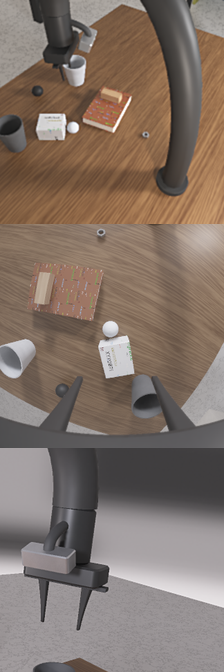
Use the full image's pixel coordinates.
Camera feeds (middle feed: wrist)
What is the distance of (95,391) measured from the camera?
40.3cm

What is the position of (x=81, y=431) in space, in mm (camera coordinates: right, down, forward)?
(-398, 1193, 1530)

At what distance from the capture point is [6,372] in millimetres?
297

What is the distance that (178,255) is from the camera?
12.11 inches

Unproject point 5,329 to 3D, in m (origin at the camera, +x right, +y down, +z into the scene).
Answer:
(-0.324, -0.026, 0.360)

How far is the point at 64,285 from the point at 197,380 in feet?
1.531

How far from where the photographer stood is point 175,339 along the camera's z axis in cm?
36.2

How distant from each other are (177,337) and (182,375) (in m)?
0.123

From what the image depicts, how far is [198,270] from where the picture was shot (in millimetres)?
314

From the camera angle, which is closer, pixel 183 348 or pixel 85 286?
pixel 85 286

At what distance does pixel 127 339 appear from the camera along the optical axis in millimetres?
323

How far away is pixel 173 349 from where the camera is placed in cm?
36.9

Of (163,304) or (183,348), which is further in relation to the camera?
(183,348)

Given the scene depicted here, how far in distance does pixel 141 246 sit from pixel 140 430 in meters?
0.587

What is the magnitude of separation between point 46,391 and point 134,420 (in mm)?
310

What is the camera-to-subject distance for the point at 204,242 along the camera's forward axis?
29.2cm
